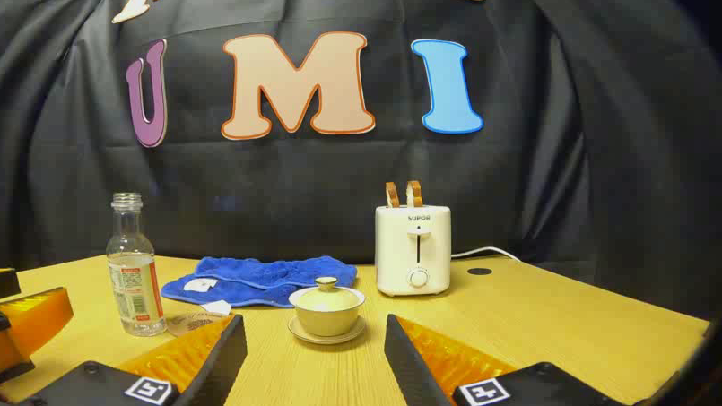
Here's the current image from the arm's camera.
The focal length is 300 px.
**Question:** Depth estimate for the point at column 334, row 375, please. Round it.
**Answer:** I'd say 24 centimeters.

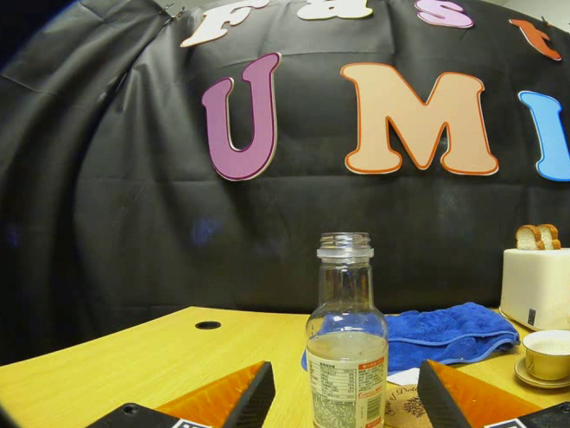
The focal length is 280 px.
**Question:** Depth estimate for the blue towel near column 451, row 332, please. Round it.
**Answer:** I'd say 31 centimeters.

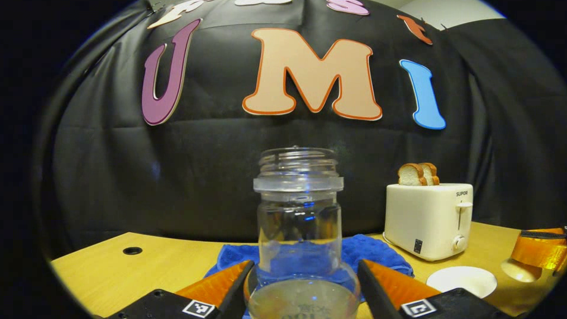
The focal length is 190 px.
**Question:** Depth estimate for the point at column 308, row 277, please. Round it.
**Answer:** I'd say 9 centimeters.

